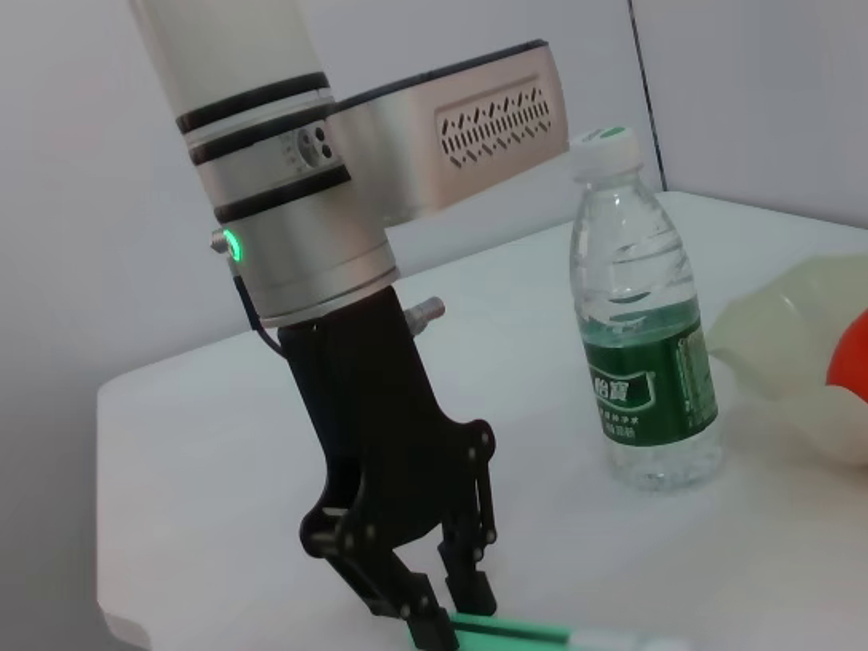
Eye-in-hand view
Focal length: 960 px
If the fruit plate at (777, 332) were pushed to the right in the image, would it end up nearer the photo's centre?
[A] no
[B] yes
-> A
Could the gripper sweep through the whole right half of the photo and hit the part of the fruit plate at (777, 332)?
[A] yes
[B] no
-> A
